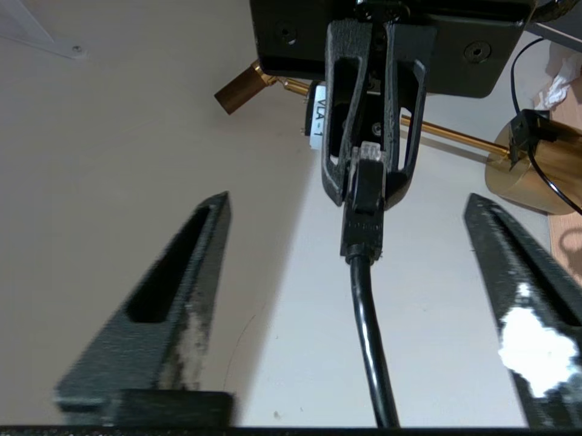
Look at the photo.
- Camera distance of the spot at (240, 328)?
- Around 17.8 inches.
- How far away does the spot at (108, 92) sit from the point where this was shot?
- Around 23.2 inches.
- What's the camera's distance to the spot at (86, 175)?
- Around 20.4 inches.
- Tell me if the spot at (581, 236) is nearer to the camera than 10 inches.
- No.
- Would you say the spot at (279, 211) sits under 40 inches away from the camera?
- Yes.
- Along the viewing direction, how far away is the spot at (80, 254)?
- Around 18.4 inches.
